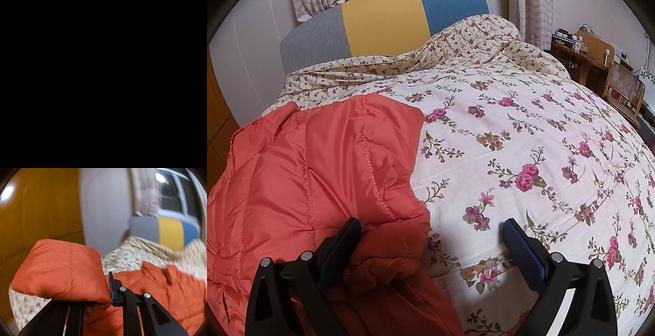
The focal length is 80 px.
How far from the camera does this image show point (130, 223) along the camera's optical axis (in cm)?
91.3

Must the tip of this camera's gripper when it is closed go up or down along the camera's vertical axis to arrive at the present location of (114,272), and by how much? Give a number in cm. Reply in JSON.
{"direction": "down", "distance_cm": 5.6}

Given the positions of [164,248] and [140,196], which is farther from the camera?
[140,196]

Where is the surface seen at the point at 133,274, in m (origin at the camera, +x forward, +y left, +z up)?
(0.313, -0.124, -0.083)

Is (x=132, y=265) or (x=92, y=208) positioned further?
(x=92, y=208)

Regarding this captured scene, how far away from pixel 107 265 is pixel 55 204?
45.74 inches

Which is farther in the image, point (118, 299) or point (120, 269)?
point (120, 269)

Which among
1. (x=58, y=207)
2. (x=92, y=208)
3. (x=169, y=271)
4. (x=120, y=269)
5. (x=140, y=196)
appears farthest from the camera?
(x=92, y=208)

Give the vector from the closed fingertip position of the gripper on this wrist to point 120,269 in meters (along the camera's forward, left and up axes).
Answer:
(0.284, -0.092, -0.047)

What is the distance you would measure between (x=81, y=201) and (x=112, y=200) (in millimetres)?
690

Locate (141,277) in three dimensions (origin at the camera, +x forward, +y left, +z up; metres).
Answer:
(0.289, -0.153, -0.093)

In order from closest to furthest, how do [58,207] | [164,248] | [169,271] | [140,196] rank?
1. [169,271]
2. [164,248]
3. [140,196]
4. [58,207]

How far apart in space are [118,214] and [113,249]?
2.112ft

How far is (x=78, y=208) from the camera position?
135.3 cm

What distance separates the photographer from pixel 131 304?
60 mm

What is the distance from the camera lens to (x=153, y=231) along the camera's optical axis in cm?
79.1

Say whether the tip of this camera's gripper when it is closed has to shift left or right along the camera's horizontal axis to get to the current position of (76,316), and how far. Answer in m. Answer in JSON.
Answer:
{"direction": "left", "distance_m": 0.022}

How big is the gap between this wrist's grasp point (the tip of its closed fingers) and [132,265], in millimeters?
442

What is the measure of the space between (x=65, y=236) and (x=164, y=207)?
5.952ft

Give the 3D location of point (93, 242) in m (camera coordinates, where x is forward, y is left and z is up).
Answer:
(1.611, 0.198, 0.253)

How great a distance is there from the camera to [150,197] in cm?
73.3

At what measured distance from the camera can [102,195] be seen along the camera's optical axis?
1.156 m

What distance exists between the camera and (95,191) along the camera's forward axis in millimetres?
1159

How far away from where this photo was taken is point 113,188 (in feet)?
3.354

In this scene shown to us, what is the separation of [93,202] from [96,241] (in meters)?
0.786

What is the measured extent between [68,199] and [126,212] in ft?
3.419

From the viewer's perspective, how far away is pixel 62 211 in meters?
1.026
